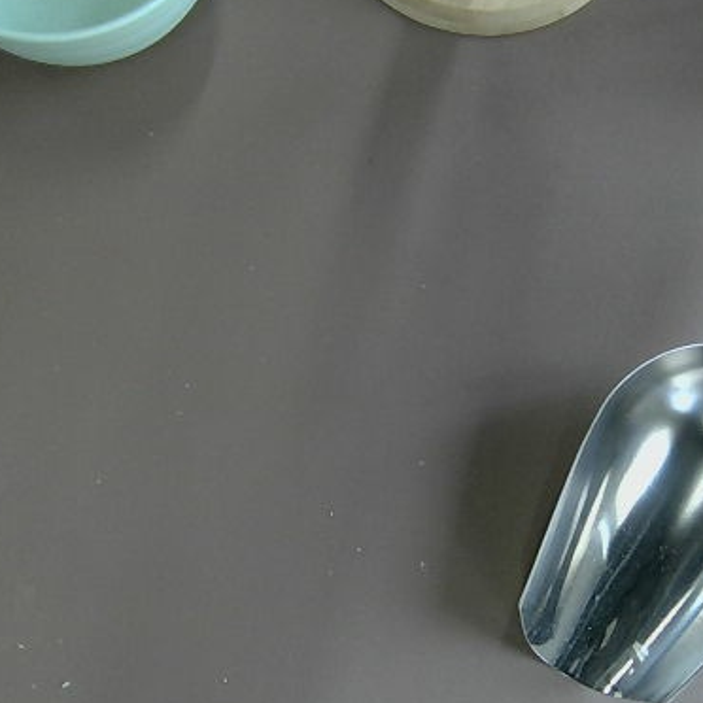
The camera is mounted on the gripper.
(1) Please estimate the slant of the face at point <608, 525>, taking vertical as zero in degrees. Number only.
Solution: 71
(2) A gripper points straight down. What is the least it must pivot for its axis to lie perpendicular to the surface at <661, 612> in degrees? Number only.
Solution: 13
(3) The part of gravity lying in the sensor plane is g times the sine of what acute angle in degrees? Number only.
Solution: 13
